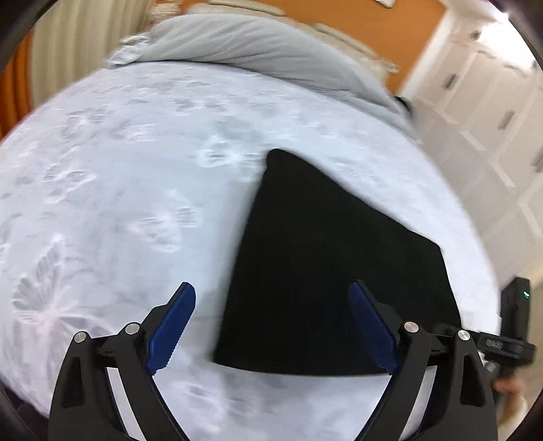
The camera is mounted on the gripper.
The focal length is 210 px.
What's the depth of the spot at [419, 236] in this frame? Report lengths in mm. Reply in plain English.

Its depth is about 331 mm.

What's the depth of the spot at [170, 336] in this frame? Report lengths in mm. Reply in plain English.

Its depth is about 76 mm.

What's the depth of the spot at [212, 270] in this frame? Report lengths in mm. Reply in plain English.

Its depth is about 190 mm.

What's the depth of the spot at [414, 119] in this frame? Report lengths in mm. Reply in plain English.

Its depth is about 1616 mm.

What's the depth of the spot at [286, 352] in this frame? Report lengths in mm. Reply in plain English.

Its depth is about 156 mm.

